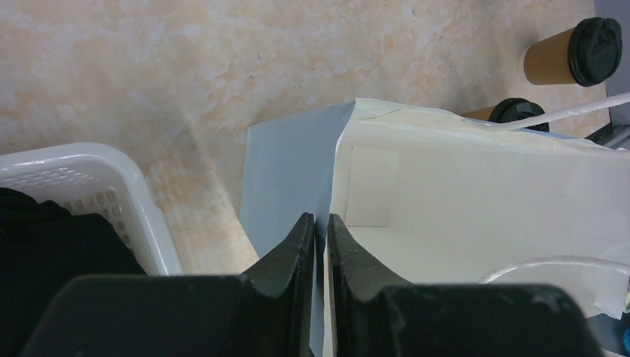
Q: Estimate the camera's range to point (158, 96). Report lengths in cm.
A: around 33.6 cm
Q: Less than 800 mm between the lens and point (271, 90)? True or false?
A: true
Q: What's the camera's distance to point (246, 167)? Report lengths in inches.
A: around 14.0 in
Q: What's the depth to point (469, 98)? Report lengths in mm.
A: around 484 mm
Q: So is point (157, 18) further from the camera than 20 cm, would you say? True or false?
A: true
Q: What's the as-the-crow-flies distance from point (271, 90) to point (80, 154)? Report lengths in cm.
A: around 20.6 cm
